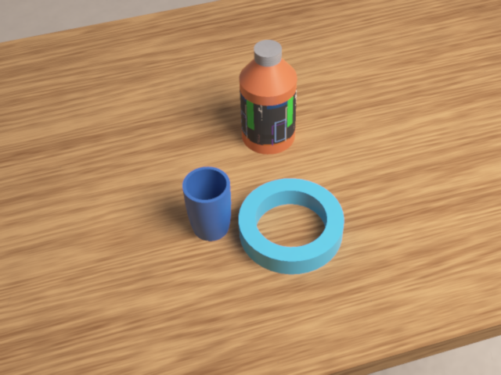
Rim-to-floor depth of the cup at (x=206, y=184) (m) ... 0.063
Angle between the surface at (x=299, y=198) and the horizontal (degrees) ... 90
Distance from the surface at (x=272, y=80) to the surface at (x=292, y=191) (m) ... 0.122
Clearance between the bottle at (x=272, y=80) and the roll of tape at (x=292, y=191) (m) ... 0.061
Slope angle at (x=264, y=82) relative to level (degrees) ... 53
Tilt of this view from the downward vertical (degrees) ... 41
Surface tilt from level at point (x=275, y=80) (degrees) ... 53
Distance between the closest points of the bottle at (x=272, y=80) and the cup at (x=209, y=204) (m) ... 0.097
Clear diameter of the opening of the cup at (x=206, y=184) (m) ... 0.041
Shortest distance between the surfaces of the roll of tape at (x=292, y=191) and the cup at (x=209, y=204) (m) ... 0.009
